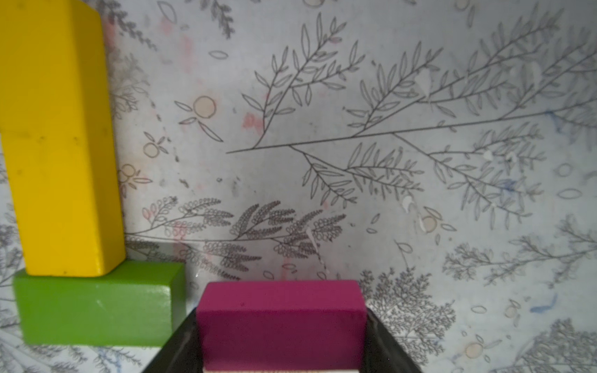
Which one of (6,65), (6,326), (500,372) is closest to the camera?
(6,65)

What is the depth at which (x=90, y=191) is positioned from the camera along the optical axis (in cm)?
7.8

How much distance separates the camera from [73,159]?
0.07 metres

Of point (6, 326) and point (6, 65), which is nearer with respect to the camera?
point (6, 65)

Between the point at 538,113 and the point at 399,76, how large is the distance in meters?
0.06

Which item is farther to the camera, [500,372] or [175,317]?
[500,372]

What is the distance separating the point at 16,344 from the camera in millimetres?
102

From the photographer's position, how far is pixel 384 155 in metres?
0.10

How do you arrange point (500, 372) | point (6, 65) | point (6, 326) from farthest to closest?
point (500, 372), point (6, 326), point (6, 65)

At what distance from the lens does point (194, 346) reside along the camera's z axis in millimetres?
78

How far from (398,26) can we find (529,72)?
2.23 inches

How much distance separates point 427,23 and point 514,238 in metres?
0.10

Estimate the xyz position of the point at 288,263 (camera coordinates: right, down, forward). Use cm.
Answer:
(-0.5, 3.3, 10.7)

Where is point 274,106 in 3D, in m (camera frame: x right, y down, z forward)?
(-0.010, -0.030, 0.093)

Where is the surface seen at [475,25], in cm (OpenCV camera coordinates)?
(6.7, -5.7, 9.5)

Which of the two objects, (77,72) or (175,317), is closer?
(77,72)

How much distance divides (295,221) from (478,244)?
0.09 m

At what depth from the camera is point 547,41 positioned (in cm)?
9.9

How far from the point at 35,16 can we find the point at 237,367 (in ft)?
0.41

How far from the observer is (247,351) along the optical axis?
8.2cm

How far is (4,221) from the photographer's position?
91 mm

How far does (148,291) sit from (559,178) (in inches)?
7.05

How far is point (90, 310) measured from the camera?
87 mm
